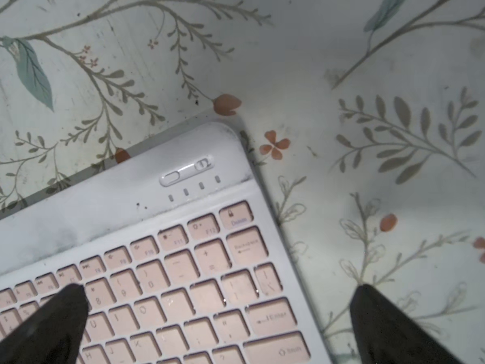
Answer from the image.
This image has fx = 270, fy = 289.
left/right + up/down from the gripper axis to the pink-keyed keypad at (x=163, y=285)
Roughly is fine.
left by 3 centimetres, down by 3 centimetres
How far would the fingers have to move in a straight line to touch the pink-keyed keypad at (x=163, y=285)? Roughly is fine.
6 centimetres
